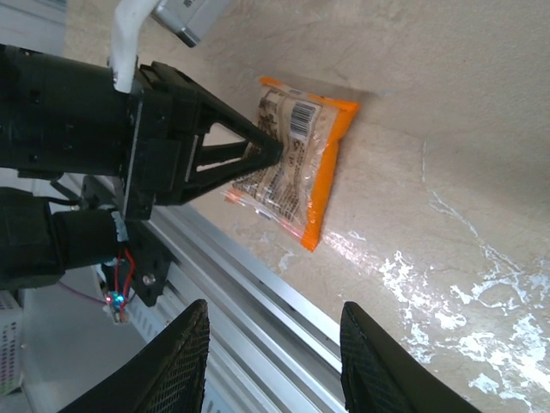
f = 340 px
Which one is closer up, the point at <526, 315> or the point at <341, 83>? Tell me briefly.
Answer: the point at <526, 315>
Which one is closer up, the point at <17, 250> or the point at <476, 391>? Tell me briefly.
Answer: the point at <476, 391>
Which one is closer up, the point at <58, 230> or the point at <394, 76>? Tell me briefly.
Answer: the point at <394, 76>
